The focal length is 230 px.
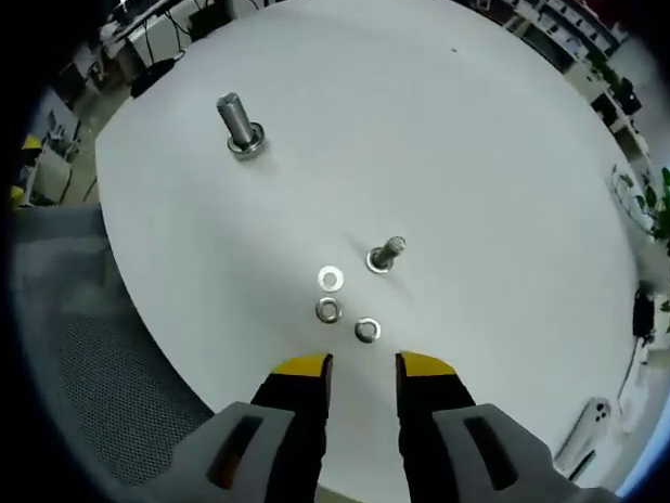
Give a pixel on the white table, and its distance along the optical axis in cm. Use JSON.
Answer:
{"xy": [499, 178], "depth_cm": 19.2}

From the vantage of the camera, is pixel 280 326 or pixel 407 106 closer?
pixel 280 326

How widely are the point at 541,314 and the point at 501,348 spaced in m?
0.068

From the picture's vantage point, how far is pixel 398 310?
16.8 cm

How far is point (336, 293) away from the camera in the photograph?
0.171 m

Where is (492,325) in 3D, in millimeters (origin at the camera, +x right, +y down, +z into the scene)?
(140, 67, 162)

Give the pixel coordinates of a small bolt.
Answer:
[387, 254]

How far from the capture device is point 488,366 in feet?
0.507

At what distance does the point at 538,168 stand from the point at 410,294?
0.253m

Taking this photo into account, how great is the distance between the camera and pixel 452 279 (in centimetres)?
17.2

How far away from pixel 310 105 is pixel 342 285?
0.189 meters

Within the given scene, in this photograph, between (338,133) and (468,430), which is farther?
(338,133)

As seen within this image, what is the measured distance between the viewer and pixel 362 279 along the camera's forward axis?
0.567ft

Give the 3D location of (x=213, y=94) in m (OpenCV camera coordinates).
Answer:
(-0.170, -0.209, 0.223)

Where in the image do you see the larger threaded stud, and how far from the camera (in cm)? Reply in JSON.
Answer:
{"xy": [240, 126], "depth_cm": 16.0}

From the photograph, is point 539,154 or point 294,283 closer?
point 294,283

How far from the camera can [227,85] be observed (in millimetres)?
226

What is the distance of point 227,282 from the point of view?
17.4 centimetres

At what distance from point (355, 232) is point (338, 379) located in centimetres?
11.7

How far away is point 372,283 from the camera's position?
17.2cm
